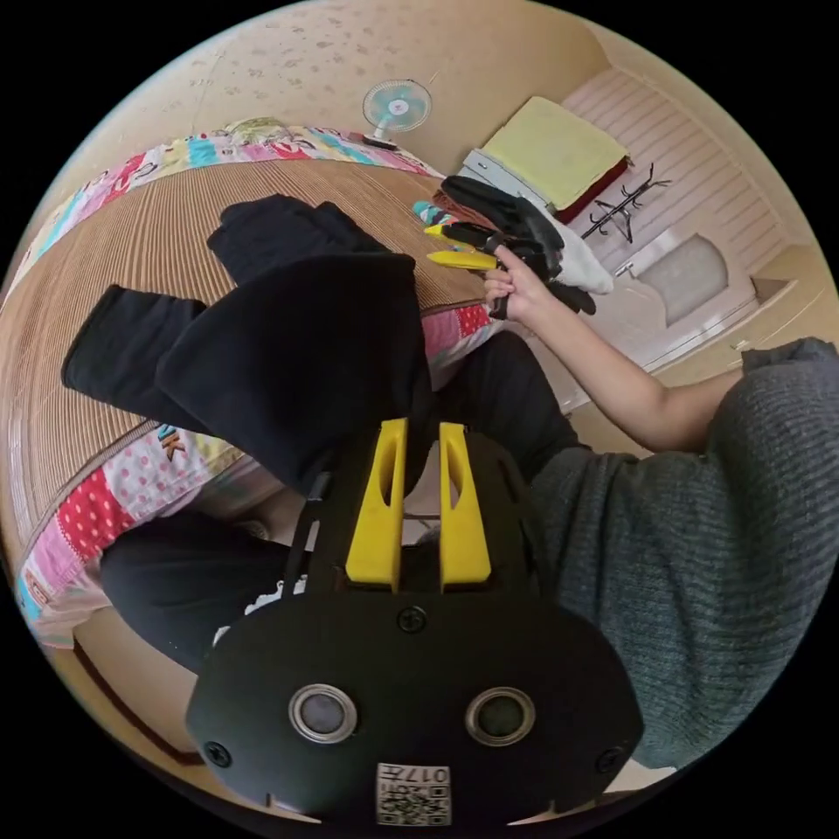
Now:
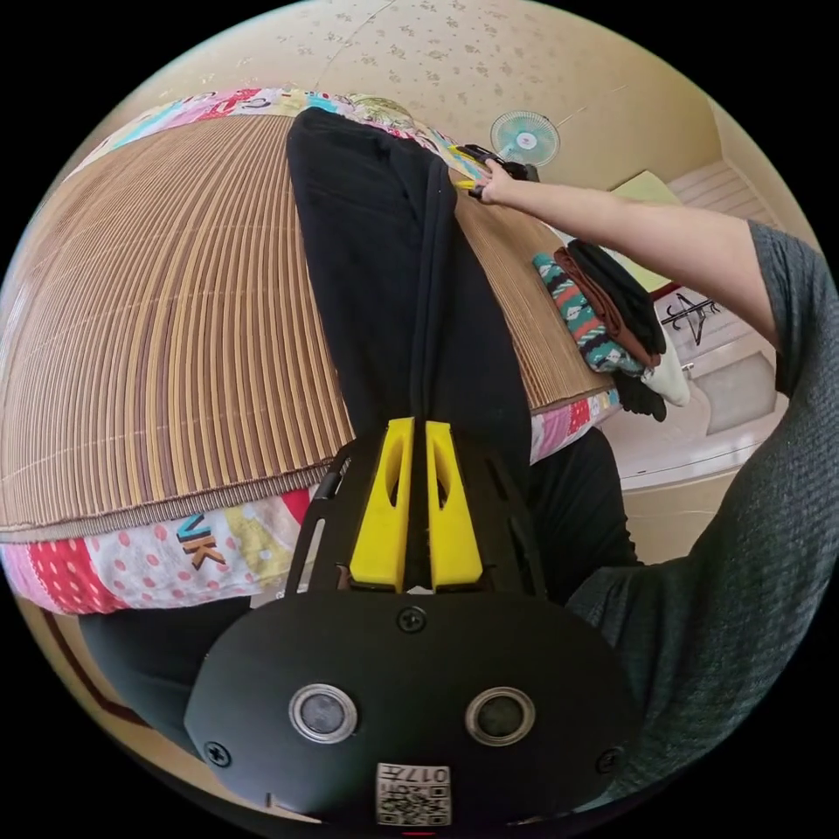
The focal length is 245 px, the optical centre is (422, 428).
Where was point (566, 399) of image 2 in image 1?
[447, 305]
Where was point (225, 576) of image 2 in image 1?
[188, 461]
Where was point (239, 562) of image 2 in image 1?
[194, 446]
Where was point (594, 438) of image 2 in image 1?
[507, 336]
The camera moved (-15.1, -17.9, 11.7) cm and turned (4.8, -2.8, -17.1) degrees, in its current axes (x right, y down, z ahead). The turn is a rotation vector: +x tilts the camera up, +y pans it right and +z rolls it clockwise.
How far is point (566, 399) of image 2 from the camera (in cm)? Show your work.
Same point in image 1: (447, 305)
Lens distortion: too large to triangulate
Depth ≈ 52.7 cm
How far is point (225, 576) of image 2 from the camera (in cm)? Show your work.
Same point in image 1: (188, 461)
Lens distortion: too large to triangulate
Depth ≈ 17.0 cm
